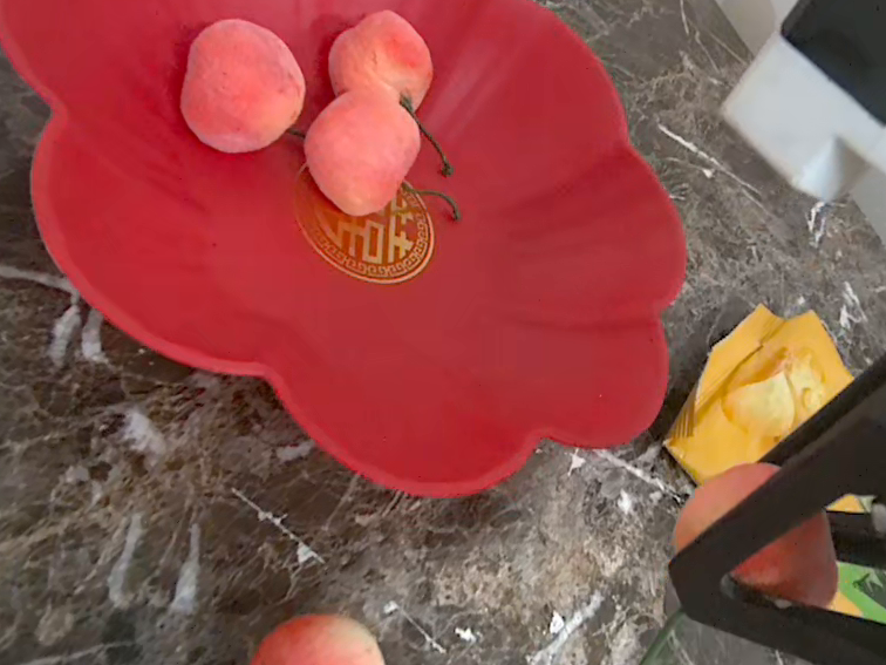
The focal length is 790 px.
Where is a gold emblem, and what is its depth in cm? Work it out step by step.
Position in the image: (369, 244)
Edges: (298, 219), (435, 242)
Span in the image = sqrt((435 - 298)**2 + (242 - 219)**2) = 139 px
Actual span ~ 5.6 cm
Depth = focal length * actual span / span in the image = 790 * 5.6 / 139 = 31.8 cm
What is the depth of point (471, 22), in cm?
36.0
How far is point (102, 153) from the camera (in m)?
0.230
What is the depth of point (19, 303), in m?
0.231
